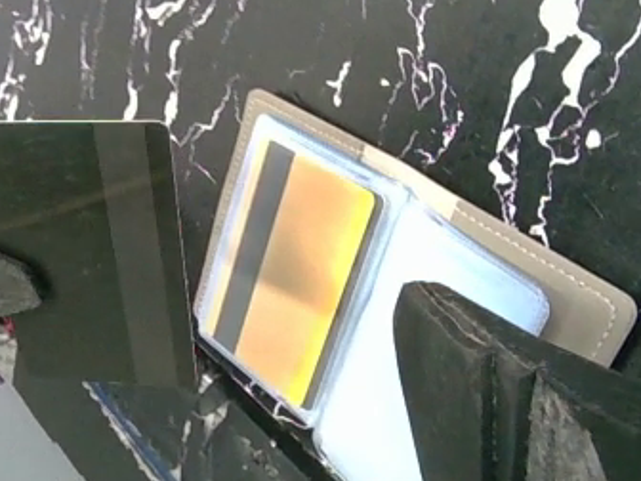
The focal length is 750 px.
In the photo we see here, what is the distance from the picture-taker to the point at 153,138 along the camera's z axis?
0.577 ft

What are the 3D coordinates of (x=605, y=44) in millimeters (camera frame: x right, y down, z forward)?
(73, -51, 203)

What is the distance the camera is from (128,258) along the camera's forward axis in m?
0.195

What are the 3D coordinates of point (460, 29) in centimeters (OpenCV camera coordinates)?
(4.2, -6.4, 23.2)

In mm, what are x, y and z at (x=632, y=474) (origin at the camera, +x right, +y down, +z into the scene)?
(28, 21, 73)

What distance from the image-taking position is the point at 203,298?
308 mm

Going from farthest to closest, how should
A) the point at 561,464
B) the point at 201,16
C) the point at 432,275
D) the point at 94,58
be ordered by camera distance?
1. the point at 94,58
2. the point at 201,16
3. the point at 432,275
4. the point at 561,464

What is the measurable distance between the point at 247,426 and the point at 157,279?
0.138m

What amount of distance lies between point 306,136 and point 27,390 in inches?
11.70

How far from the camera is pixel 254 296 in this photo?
11.11 inches

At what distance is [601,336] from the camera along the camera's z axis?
20.0 centimetres

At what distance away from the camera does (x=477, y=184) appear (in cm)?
23.2

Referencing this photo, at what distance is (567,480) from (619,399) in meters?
0.011

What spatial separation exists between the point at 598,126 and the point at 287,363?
0.132 metres

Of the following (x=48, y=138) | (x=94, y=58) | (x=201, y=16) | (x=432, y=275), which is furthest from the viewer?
(x=94, y=58)

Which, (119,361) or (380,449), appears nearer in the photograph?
(119,361)

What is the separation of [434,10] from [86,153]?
0.120 metres

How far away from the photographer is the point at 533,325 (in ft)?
0.683

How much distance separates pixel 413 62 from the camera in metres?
0.244

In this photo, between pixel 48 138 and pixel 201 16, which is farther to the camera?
pixel 201 16

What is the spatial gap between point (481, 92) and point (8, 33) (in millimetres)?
340

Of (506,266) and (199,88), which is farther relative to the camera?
(199,88)

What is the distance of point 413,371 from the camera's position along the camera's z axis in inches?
5.57
